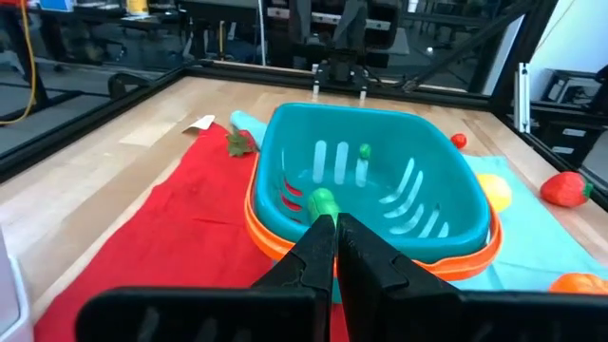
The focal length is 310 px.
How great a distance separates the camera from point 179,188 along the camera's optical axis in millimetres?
334

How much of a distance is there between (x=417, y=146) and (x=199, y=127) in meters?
0.31

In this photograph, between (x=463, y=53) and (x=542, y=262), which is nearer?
(x=542, y=262)

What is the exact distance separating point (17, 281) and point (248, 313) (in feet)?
0.80

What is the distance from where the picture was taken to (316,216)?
287 millimetres

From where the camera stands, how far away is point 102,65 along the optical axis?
3405mm

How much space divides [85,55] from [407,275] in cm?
437.1

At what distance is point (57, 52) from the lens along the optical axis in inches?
129.49

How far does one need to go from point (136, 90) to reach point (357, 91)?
44.2cm

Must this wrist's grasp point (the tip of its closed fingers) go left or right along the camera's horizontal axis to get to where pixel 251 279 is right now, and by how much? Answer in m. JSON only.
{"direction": "left", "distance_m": 0.055}

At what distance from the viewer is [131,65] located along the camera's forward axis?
3.42m

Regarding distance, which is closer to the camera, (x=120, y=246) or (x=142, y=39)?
(x=120, y=246)

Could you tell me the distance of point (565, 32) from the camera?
286.5cm

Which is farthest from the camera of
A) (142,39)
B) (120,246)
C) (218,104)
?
(142,39)

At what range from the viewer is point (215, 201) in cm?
32.3

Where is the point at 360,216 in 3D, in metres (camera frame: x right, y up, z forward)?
(0.057, -0.044, 0.327)

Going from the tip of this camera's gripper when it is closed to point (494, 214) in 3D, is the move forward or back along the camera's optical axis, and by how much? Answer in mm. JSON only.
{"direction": "forward", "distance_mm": 89}

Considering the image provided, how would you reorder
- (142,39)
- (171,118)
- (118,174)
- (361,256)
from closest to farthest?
1. (361,256)
2. (118,174)
3. (171,118)
4. (142,39)

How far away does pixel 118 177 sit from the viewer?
13.61 inches

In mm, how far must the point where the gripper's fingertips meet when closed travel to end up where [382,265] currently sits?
44

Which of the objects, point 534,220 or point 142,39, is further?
point 142,39

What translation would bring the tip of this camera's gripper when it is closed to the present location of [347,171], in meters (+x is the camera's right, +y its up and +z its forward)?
(0.040, 0.023, 0.272)

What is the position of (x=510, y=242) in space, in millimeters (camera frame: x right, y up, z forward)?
(210, -70, 314)

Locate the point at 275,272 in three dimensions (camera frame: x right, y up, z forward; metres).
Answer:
(-0.006, -0.020, 0.063)

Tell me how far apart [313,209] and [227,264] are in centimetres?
9.2

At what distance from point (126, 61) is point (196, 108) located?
3593 millimetres

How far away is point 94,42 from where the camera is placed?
11.017ft
